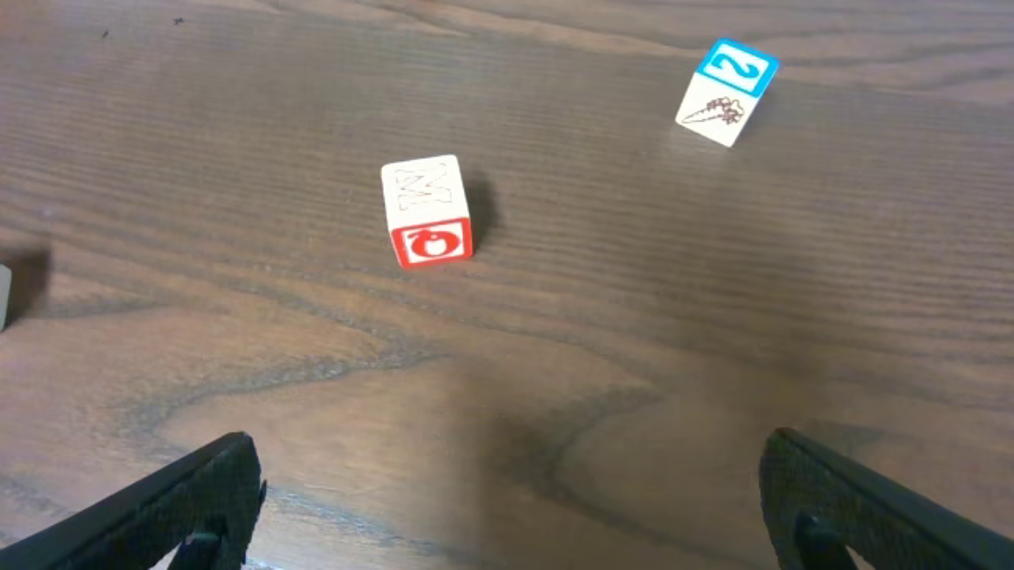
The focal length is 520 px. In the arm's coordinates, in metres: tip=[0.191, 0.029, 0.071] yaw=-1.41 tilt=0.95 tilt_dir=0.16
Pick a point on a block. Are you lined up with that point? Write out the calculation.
Block: at (737, 70)
Spot straight below the gripper: (501, 516)
Offset right in the picture ≈ 0.101 m
Offset up in the picture ≈ 0.175 m
Picture right, in the arm's axes = (cos(yaw), sin(yaw)) = (cos(-1.41), sin(-1.41)) = (0.160, -0.987)
Picture up, in the arm's axes = (-sin(yaw), cos(yaw)) = (0.987, 0.160)
Move = offset right * picture right + offset up * picture up = 0.101 * (0.160, -0.987) + 0.175 * (0.987, 0.160) = (0.189, -0.072) m
Target = tip + move = (0.191, 0.029) + (0.189, -0.072) = (0.380, -0.043) m
Distance to move = sqrt(0.189^2 + (-0.072)^2) = 0.202 m
Lined up (within 0.02 m)? 0.202 >= 0.02, so no
